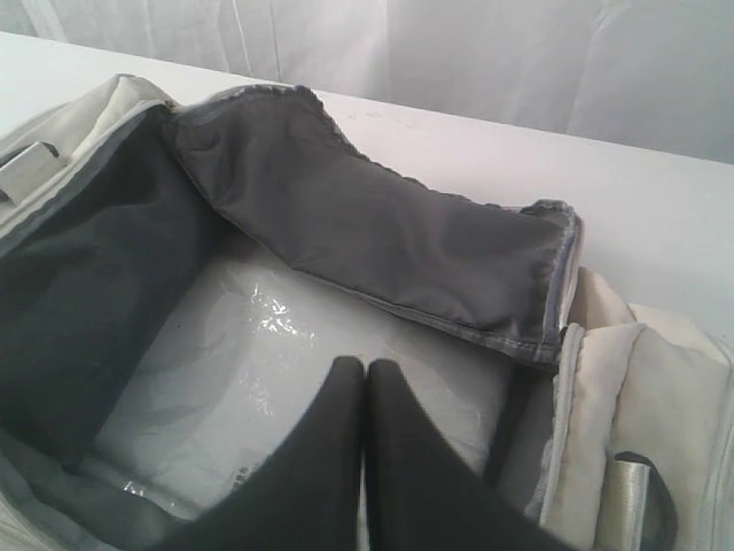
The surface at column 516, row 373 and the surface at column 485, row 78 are forty-five centimetres apart.
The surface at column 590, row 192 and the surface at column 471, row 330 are thirty-one centimetres apart.
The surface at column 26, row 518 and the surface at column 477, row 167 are fifty-one centimetres apart.
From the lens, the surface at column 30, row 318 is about thirty-two centimetres away.
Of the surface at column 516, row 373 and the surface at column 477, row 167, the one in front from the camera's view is the surface at column 516, row 373.
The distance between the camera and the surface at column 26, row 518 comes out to twenty-three centimetres.
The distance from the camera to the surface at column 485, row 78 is seventy-two centimetres.
